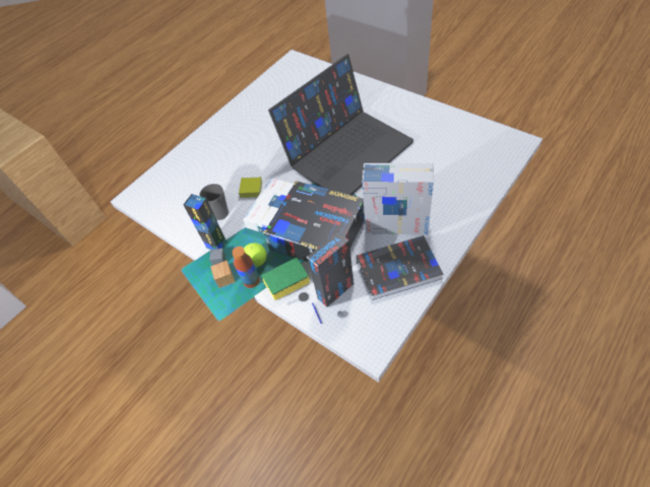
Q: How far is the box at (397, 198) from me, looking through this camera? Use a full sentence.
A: The depth of the box at (397, 198) is 1.19 meters.
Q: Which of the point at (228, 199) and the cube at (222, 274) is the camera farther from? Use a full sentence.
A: Between the point at (228, 199) and the cube at (222, 274), the one lying at greater depth is the point at (228, 199).
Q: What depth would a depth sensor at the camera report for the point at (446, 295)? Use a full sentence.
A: The distance from the camera to the point at (446, 295) is 1.85 meters.
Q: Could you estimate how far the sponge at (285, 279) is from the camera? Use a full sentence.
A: In this image, the depth of the sponge at (285, 279) is roughly 1.22 meters.
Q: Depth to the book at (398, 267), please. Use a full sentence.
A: The depth at the book at (398, 267) is 1.22 meters.
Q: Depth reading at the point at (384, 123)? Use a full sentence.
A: From where the picture was taken, the point at (384, 123) is about 1.55 meters away.
